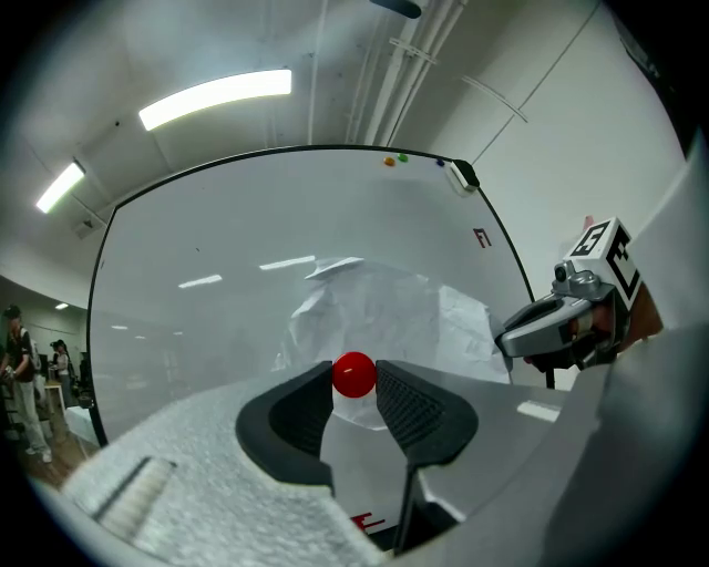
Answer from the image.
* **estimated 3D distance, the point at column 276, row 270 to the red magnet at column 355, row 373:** 8.7 in
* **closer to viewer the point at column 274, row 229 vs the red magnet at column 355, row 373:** the red magnet at column 355, row 373
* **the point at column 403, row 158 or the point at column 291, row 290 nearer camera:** the point at column 291, row 290
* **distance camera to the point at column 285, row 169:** 13.2 in
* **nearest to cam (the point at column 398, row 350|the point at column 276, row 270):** the point at column 398, row 350
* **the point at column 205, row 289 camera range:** 9.0 in
